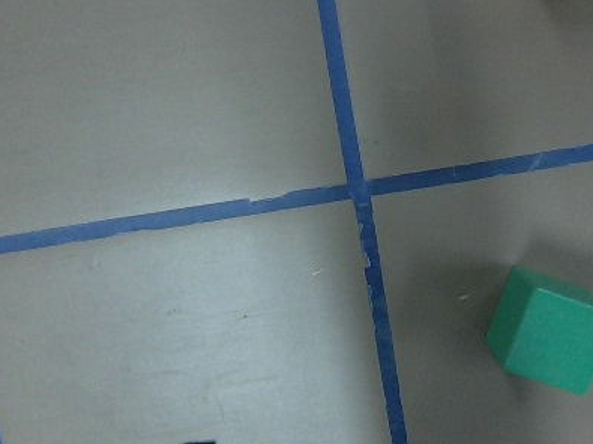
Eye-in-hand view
| the spot at pixel (515, 399) depth (from camera) | 41.7cm. |
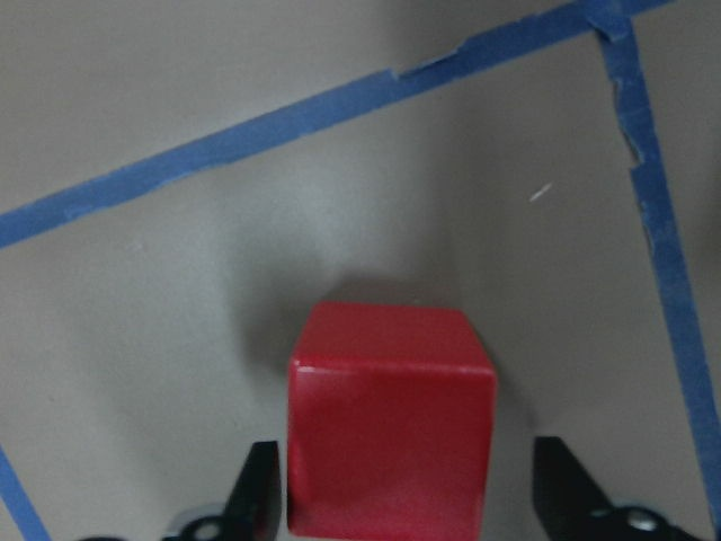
| the spot at pixel (108, 141) depth (from camera) | 16.1cm. |
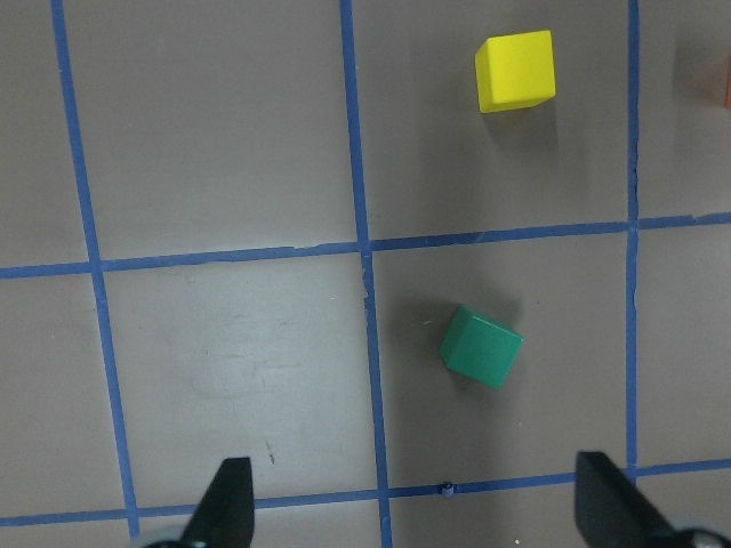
| the spot at pixel (326, 417) depth (from camera) | 49.5cm. |
